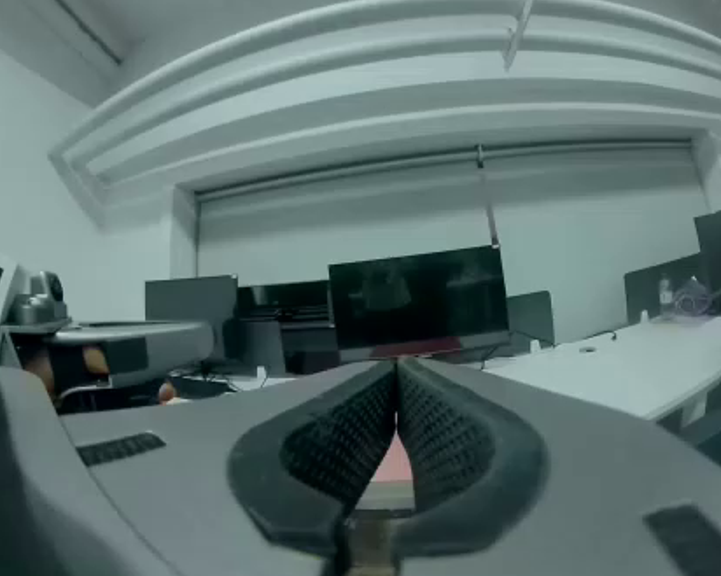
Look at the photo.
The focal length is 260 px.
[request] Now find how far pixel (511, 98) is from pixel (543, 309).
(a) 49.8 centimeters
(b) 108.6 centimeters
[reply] (b) 108.6 centimeters
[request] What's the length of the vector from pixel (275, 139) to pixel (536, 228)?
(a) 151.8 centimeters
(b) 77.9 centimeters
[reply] (a) 151.8 centimeters
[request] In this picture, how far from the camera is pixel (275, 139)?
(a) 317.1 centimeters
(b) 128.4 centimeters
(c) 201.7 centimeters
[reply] (b) 128.4 centimeters
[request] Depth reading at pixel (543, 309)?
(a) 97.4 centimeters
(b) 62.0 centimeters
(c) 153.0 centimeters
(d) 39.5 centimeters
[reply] (a) 97.4 centimeters
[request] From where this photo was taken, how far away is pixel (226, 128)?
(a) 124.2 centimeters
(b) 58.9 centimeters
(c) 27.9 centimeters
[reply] (a) 124.2 centimeters
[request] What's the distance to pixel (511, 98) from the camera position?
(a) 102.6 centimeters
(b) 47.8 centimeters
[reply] (a) 102.6 centimeters
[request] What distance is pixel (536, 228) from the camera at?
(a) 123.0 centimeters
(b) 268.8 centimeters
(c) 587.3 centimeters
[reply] (a) 123.0 centimeters
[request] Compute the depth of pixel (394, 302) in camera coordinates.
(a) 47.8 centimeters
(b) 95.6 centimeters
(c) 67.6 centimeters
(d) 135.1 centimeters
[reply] (b) 95.6 centimeters
